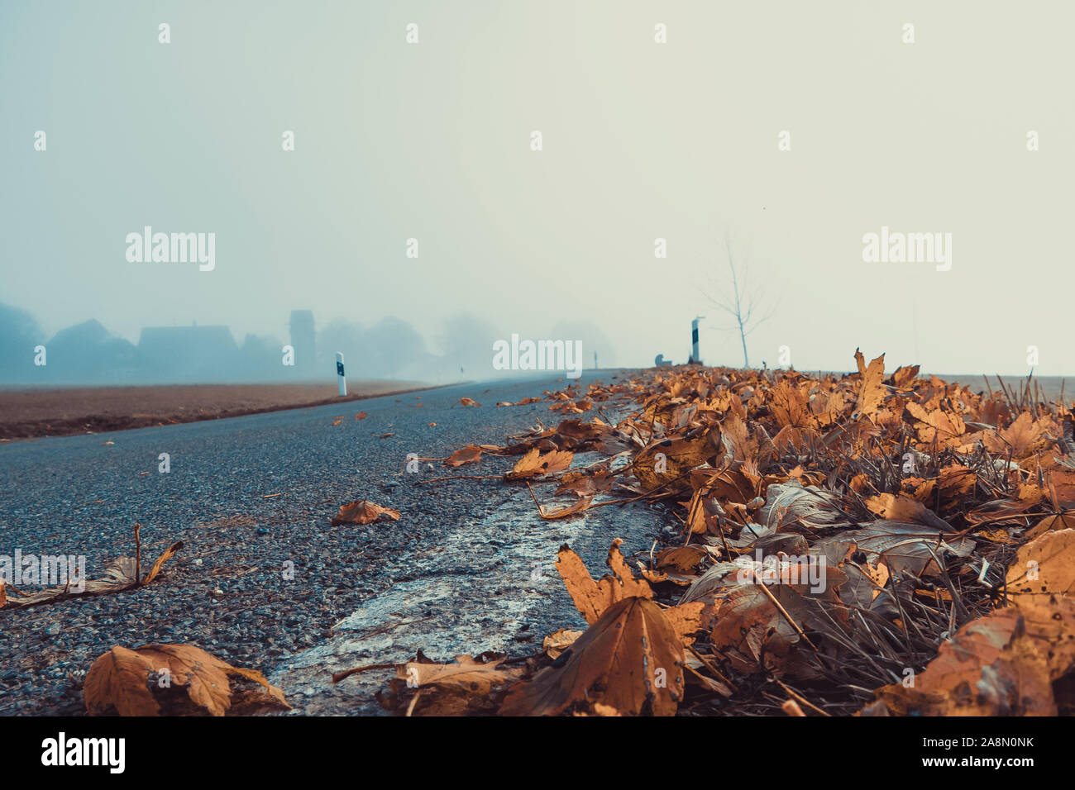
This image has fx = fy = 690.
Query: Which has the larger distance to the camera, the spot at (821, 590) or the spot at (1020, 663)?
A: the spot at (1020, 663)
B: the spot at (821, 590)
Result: B
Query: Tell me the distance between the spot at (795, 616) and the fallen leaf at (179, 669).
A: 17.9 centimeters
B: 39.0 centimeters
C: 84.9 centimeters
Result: B
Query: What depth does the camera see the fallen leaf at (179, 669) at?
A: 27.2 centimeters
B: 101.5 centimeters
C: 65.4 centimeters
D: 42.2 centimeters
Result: D
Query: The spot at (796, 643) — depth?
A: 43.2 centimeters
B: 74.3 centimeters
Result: A
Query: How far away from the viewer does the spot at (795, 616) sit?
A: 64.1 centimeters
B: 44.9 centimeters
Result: B
